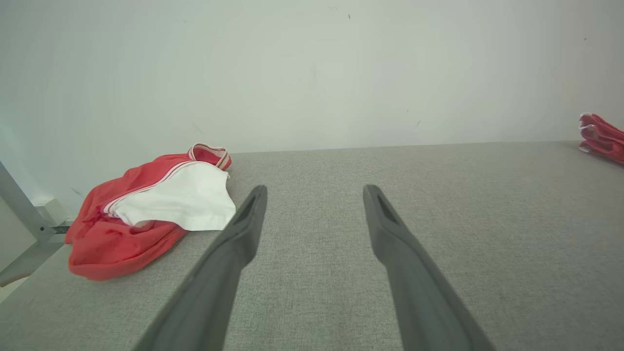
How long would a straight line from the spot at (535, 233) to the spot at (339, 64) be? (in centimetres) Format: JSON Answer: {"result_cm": 48.1}
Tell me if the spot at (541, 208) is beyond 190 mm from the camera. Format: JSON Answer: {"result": true}
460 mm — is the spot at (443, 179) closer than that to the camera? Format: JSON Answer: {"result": true}
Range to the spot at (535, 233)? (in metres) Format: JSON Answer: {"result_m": 0.238}
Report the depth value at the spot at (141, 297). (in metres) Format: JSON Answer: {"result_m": 0.210}
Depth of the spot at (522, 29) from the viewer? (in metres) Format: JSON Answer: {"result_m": 0.505}
